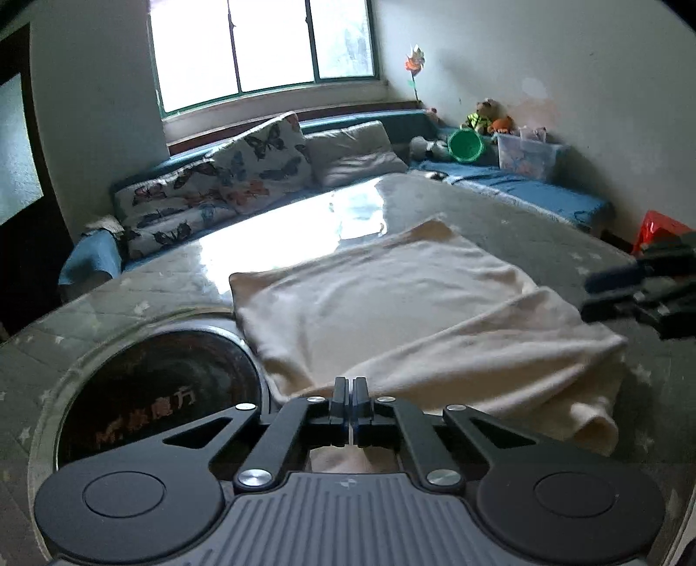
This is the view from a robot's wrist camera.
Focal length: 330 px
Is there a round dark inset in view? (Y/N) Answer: Y
